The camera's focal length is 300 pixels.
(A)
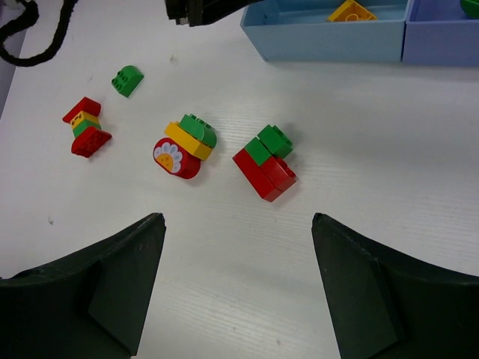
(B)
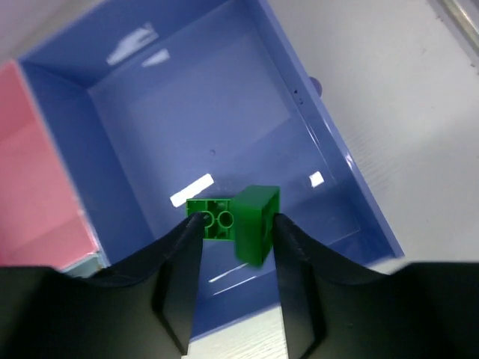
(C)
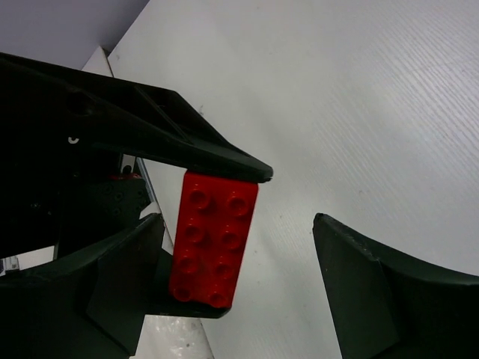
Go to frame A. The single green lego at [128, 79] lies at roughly 47.5 cm from the camera.
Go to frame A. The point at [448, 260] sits 26.4 cm from the camera.
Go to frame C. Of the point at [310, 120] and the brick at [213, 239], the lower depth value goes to the brick at [213, 239].
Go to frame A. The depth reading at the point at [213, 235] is 37.4 cm.
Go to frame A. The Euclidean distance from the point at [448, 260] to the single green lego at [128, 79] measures 48.4 cm.
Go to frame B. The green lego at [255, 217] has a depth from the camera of 13.9 cm.
